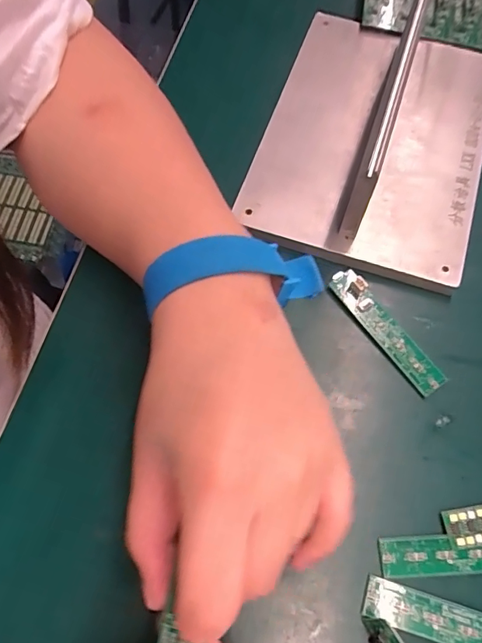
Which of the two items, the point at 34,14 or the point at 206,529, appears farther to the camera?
the point at 34,14

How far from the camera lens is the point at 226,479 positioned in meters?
0.14

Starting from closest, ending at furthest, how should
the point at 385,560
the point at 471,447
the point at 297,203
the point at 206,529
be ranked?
the point at 206,529 → the point at 385,560 → the point at 471,447 → the point at 297,203

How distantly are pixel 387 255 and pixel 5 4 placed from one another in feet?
0.75

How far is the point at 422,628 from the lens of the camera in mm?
196

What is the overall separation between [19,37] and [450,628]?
1.113 ft

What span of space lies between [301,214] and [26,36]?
166 millimetres

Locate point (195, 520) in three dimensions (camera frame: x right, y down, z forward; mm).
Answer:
(-13, 59, 135)

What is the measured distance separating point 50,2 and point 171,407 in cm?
22.3

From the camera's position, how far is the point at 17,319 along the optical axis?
21.6 cm

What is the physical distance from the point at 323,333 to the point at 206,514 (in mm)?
148

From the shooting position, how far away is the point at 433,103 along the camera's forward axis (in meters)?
0.33

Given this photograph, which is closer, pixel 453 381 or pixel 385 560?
pixel 385 560

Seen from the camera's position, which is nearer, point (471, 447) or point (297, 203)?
point (471, 447)

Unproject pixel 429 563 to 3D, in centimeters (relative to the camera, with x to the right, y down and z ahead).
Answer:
(8.8, 11.3, 20.8)

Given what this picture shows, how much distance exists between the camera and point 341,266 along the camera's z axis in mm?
277

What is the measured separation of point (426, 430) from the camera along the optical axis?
23.8 cm

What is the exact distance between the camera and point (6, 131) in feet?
0.83

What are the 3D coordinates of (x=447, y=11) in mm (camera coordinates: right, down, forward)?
(153, -228, 356)

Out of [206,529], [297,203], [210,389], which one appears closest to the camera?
[206,529]

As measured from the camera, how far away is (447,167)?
0.30 m

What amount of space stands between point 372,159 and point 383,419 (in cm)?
13.0

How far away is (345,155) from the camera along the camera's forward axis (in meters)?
0.30
